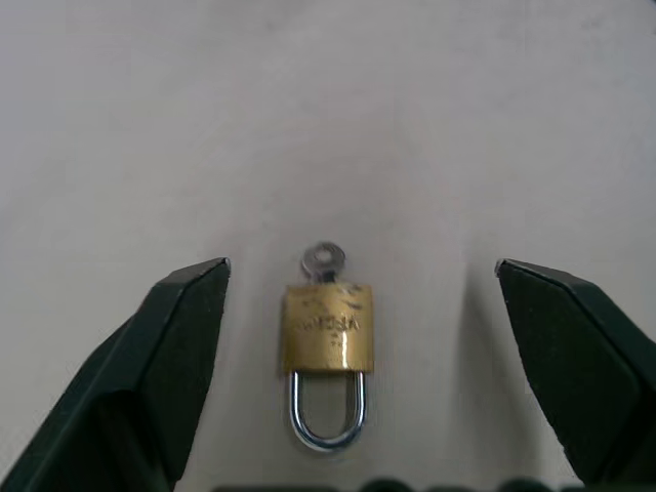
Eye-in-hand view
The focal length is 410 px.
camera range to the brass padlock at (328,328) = 0.096 m
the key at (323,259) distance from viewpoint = 0.114 m
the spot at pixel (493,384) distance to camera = 0.097 m
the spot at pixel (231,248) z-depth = 0.117 m
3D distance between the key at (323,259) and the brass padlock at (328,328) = 0.025 m
